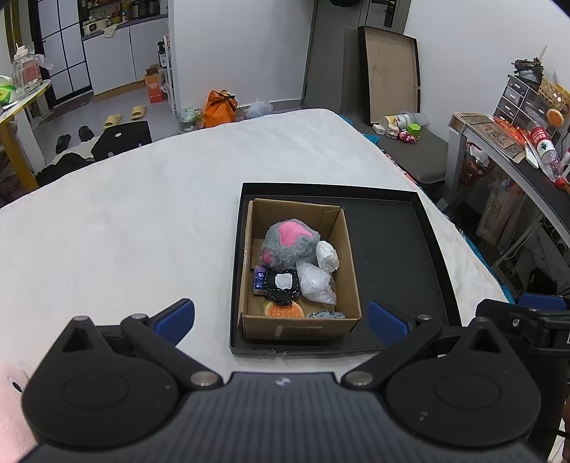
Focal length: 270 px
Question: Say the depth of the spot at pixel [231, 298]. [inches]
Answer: 15 in

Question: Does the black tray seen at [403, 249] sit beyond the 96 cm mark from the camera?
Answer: no

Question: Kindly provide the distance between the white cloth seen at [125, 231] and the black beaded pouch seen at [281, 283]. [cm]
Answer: 34 cm

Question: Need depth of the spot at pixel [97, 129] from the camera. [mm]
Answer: 1545 mm

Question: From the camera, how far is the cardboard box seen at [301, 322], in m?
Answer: 0.30 m

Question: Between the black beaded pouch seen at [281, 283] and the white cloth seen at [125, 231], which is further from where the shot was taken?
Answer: the white cloth

